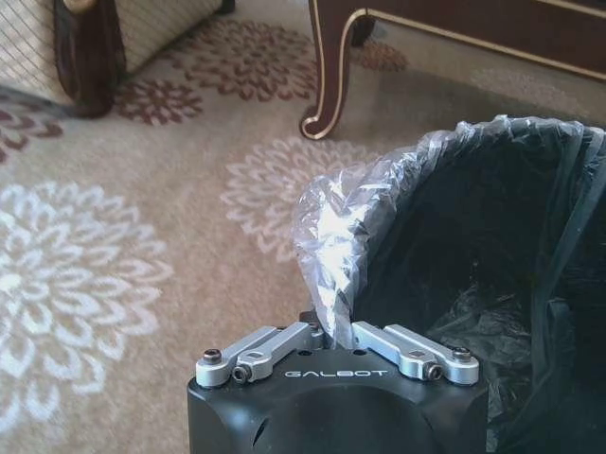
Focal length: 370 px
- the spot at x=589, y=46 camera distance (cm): 67.7
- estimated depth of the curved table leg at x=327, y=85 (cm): 84.7
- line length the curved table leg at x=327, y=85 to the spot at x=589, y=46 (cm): 49.7
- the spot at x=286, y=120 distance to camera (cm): 99.0
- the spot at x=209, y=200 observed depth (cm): 74.1
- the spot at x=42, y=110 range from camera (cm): 83.3
